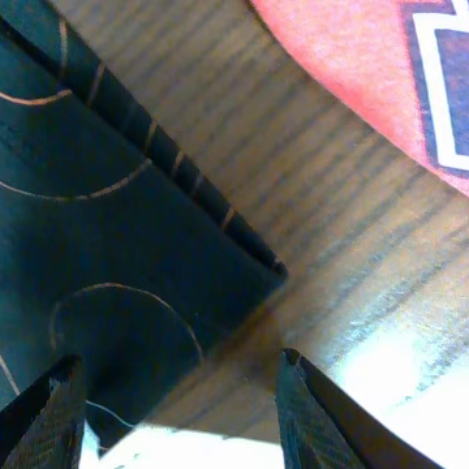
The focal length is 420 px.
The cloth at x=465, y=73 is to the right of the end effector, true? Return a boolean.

True

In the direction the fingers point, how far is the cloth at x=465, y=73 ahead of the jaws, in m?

0.01

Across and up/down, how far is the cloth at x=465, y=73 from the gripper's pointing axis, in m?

0.05 right, then 0.07 up

